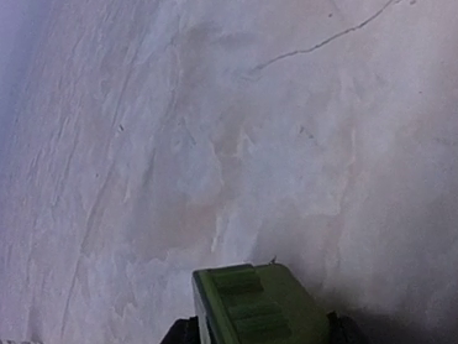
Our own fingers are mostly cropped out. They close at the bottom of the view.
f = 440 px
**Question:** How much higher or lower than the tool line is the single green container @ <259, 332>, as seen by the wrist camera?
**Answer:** 16 mm up

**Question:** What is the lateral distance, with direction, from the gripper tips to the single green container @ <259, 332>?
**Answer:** 1 mm left

